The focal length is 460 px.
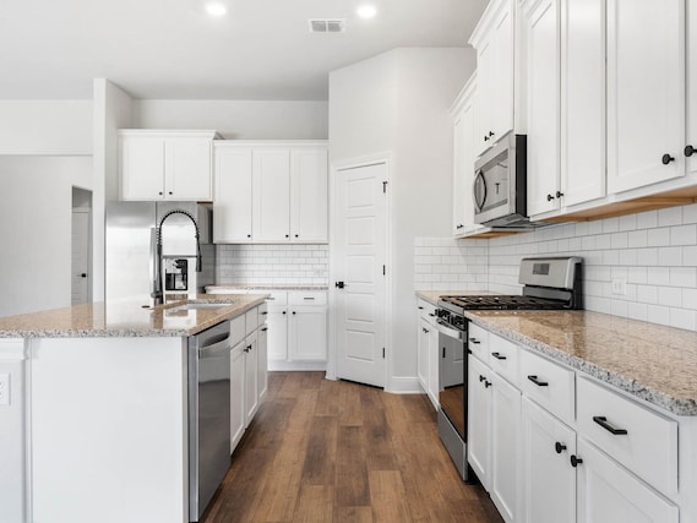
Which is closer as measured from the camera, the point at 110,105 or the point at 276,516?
the point at 276,516

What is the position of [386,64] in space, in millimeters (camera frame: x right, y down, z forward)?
(353, -1828, 4235)

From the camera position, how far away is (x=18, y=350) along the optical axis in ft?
5.99

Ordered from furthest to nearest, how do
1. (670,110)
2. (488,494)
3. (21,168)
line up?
(21,168), (488,494), (670,110)

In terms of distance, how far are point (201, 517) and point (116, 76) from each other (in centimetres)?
446

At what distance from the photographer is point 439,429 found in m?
3.02

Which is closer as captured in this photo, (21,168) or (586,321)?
(586,321)

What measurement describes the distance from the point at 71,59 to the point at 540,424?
503 cm

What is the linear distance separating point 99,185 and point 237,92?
1.79 m

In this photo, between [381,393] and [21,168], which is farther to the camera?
[21,168]

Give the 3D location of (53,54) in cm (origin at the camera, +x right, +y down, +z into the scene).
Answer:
(-277, -194, 431)

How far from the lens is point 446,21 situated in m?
3.67

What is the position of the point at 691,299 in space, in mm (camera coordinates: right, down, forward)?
(1239, 137, 1640)

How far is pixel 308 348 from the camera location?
486 centimetres

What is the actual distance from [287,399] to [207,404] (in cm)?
191

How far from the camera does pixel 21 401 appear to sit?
184 cm

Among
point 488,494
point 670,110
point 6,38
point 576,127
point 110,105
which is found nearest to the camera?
point 670,110

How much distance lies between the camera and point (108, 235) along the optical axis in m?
4.70

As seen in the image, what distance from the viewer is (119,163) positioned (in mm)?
5083

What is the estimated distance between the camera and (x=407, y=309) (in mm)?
4108

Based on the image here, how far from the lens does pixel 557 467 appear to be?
1.38m

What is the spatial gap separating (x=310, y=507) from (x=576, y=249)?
192 cm

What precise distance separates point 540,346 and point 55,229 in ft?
23.5
